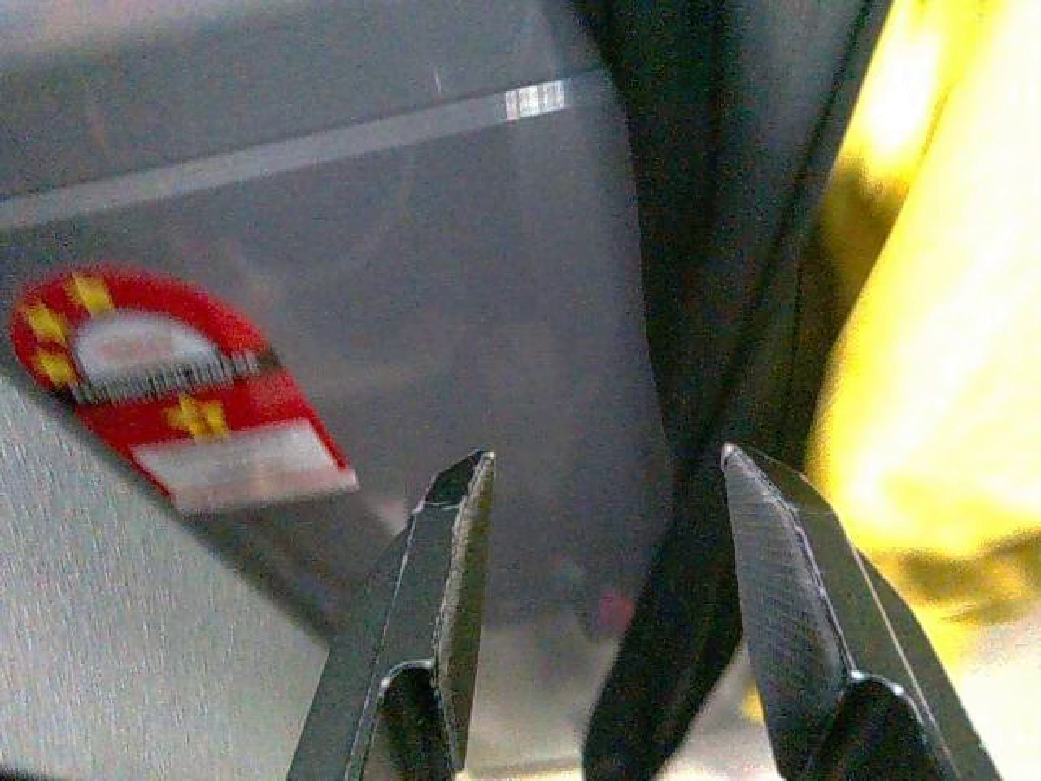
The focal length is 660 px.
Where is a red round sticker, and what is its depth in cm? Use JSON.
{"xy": [156, 365], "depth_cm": 19.5}
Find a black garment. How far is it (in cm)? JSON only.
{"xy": [739, 88], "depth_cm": 13.6}
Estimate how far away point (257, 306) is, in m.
0.183
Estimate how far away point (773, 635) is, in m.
0.084
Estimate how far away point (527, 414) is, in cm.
23.1
